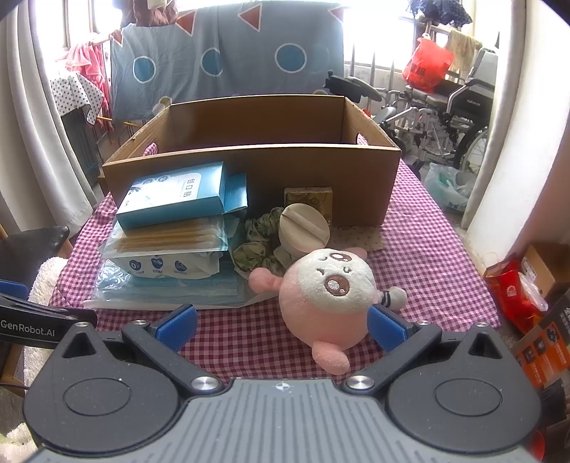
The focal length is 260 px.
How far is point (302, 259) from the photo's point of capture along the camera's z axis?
22.1 centimetres

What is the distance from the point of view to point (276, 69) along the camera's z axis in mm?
1494

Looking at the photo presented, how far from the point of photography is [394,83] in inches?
60.60

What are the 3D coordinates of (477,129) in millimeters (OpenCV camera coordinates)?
(919, -533, 929)

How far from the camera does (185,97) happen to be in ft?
5.260

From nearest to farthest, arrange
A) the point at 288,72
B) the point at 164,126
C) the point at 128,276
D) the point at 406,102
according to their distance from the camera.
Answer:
the point at 128,276 < the point at 164,126 < the point at 406,102 < the point at 288,72

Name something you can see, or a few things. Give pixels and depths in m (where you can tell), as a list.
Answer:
- green scrunchie (258, 237): 0.270 m
- checked tablecloth (420, 256): 0.311 m
- wheelchair (460, 114): 0.924 m
- round beige puff (303, 228): 0.242 m
- small olive box (309, 198)

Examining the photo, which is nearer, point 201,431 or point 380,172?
point 201,431

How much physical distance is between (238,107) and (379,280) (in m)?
0.414

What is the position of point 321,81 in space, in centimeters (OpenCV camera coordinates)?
(25.1, -107.7, 153.8)

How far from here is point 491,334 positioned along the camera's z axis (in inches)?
2.54

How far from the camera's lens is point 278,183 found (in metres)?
0.298

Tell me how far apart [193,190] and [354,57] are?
1.799 meters

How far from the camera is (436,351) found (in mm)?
73

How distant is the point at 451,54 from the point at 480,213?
0.902 m

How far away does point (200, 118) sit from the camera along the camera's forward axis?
18.95 inches

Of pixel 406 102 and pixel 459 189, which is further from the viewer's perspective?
pixel 406 102

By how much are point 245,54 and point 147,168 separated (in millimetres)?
1619
